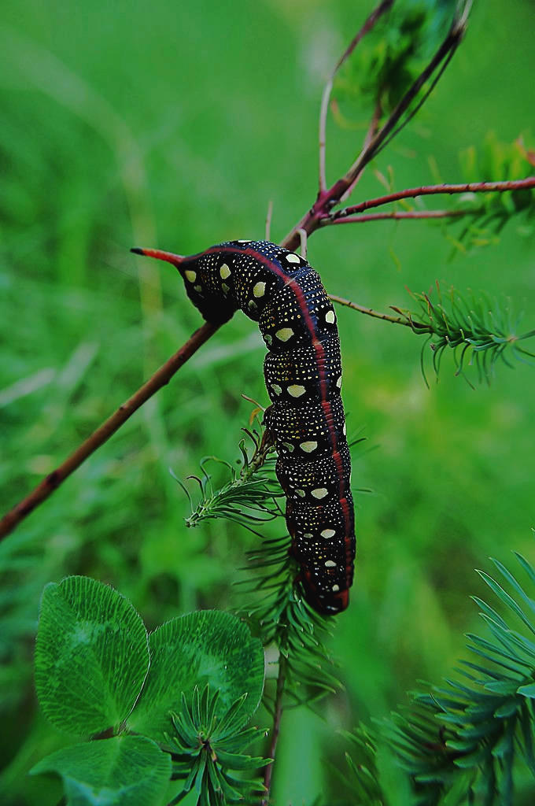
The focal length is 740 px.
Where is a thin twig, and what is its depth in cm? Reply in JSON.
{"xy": [407, 101], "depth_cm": 12.4}
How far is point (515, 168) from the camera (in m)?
0.148
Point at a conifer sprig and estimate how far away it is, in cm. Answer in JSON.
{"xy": [239, 488], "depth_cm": 11.5}
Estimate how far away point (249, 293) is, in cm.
13.5
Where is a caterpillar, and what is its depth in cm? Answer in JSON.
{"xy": [293, 395], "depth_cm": 13.0}
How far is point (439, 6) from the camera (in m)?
0.144
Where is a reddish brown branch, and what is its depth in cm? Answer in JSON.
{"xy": [374, 142], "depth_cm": 12.5}
